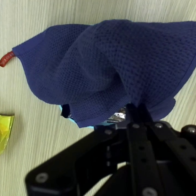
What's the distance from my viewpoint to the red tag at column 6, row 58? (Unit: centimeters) 35.6 cm
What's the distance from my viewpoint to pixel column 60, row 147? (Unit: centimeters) 43.3 cm
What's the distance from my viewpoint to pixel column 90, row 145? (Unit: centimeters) 10.7 cm
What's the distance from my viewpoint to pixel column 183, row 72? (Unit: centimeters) 16.3 cm
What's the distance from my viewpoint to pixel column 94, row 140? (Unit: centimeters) 11.2 cm
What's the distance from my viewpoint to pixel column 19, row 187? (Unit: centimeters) 8.0 cm
